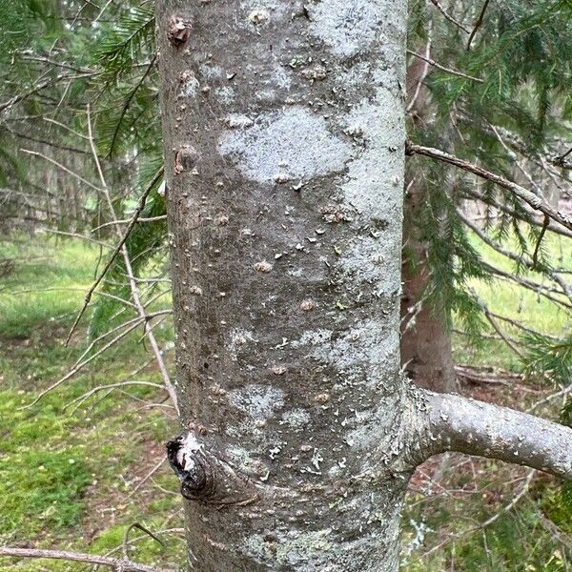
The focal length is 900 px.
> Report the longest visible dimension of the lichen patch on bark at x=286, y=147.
~3.3 inches
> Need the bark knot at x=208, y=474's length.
~2.7 inches
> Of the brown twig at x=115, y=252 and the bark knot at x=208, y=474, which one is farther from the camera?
the brown twig
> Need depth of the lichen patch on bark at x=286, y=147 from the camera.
~22.5 inches
